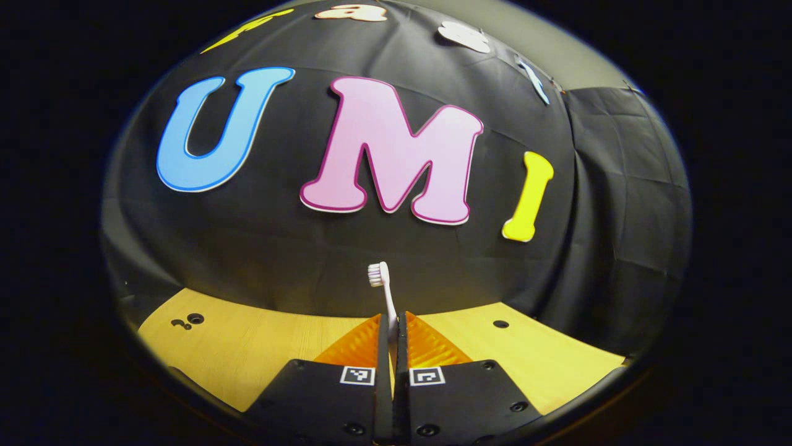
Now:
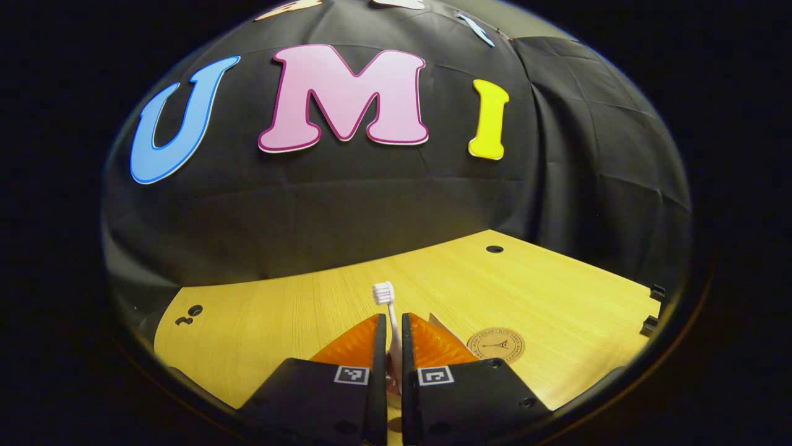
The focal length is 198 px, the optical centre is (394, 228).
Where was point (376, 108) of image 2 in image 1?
[426, 180]
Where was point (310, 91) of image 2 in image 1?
[364, 146]
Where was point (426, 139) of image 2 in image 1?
[465, 219]
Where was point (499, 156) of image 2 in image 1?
[528, 238]
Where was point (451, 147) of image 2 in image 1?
[486, 227]
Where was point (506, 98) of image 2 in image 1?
[550, 174]
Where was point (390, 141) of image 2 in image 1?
[432, 219]
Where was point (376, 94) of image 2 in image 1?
[429, 163]
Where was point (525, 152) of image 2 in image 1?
[554, 230]
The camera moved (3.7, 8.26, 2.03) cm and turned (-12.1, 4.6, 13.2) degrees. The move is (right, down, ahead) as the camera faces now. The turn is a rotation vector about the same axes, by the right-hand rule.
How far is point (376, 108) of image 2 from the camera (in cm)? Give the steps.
Same point in image 1: (426, 180)
Lens distortion: too large to triangulate
Depth by eye ~ 33.6 cm
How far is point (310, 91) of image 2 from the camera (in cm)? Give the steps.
Same point in image 1: (364, 146)
Lens distortion: too large to triangulate
Depth by eye ~ 26.4 cm
